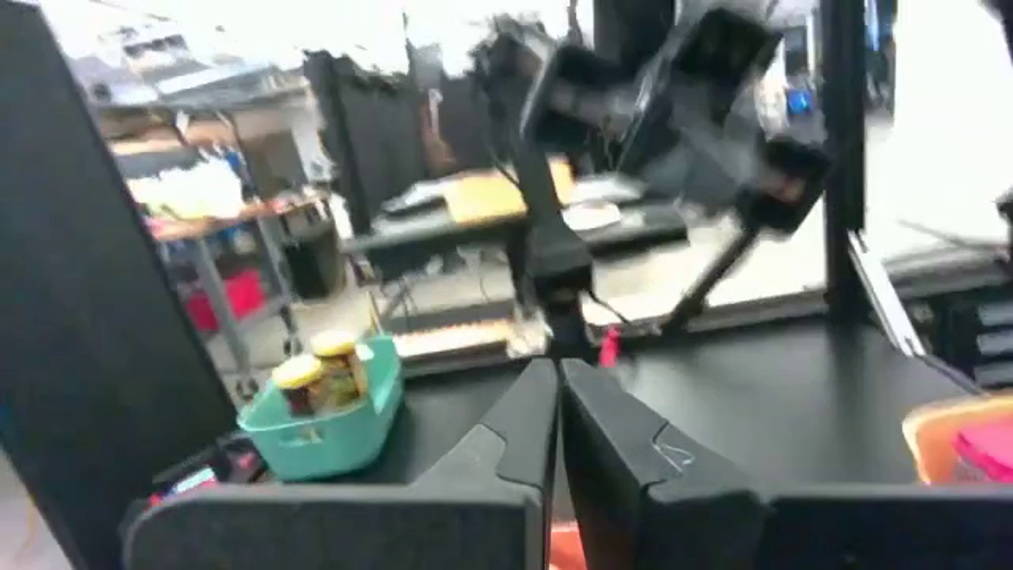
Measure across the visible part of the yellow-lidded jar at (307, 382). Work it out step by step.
Real span ≈ 4.6 cm
Endpoints: (286, 395), (324, 373)
Span in pixels = √((324 - 286)² + (395 - 373)²) = 44 px
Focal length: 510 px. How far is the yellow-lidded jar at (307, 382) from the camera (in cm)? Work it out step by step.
Depth = focal length · real span / span in pixels = 510 · 4.6 / 44 = 53.3 cm
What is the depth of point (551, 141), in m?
0.282
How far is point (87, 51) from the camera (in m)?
3.546
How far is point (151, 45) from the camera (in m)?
3.806
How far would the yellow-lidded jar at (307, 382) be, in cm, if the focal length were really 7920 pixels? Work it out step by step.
Depth = focal length · real span / span in pixels = 7920 · 4.6 / 44 = 828.0 cm
